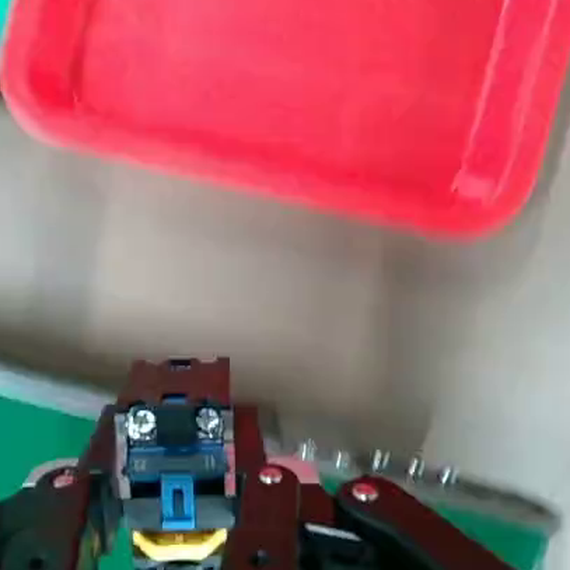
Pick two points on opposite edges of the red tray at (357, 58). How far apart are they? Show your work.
True size ≈ 26.9 cm
Opposite edges: (0, 67), (565, 67)
Size in the image = 565 - 0 = 565 px
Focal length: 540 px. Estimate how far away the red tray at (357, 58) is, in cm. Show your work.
Distance = focal length * true size / size in the image = 540 * 26.9 / 565 = 25.7 cm
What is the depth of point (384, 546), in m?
0.091
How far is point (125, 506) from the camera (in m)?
0.132
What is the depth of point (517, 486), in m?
0.284
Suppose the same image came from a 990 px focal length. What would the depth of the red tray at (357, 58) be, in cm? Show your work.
Distance = focal length * true size / size in the image = 990 * 26.9 / 565 = 47.1 cm
